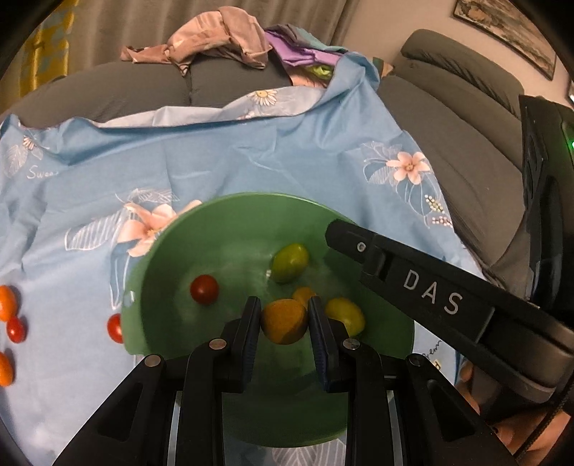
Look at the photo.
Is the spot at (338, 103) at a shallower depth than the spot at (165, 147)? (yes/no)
no
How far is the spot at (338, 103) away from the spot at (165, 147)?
approximately 17.2 inches
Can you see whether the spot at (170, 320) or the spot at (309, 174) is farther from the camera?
the spot at (309, 174)
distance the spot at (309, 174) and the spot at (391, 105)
approximately 16.6 inches
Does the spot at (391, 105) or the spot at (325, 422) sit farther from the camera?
the spot at (391, 105)
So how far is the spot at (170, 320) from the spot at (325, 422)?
approximately 5.3 inches
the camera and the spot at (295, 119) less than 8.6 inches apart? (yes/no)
no
